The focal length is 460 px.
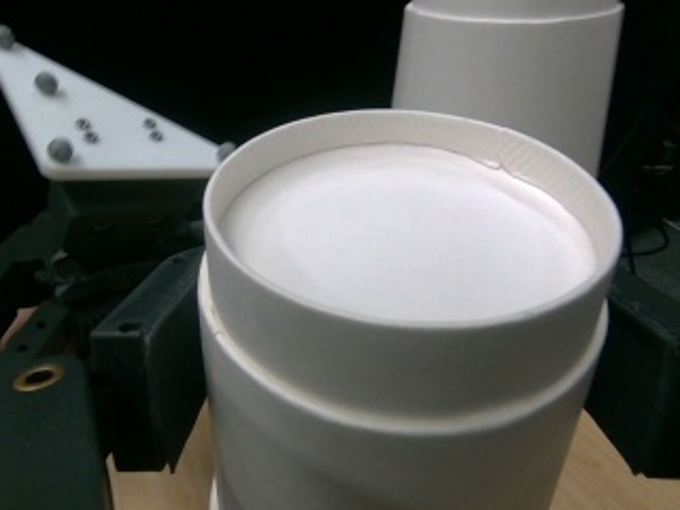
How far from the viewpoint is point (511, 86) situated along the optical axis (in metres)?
0.135

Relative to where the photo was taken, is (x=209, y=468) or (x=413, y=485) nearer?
(x=413, y=485)

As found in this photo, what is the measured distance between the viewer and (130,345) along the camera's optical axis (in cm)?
6.7

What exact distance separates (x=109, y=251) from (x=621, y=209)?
1.794 meters

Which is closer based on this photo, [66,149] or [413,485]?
[413,485]

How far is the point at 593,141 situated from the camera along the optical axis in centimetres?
15.0

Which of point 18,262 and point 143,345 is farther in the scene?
point 18,262

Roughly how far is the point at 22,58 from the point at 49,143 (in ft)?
0.138

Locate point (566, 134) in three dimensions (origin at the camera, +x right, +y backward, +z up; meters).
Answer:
(0.070, -0.143, 0.037)

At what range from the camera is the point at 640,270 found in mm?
1569

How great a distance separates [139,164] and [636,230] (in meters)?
2.013

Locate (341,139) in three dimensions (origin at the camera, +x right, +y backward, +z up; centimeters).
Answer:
(0.0, -9.0, 2.2)

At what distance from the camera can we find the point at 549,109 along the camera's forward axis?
0.138 meters

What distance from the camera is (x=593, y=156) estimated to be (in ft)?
0.500

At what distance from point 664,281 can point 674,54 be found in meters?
0.709

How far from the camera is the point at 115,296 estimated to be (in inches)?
7.00

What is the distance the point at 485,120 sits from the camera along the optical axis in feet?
0.457

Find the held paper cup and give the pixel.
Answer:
[398,319]
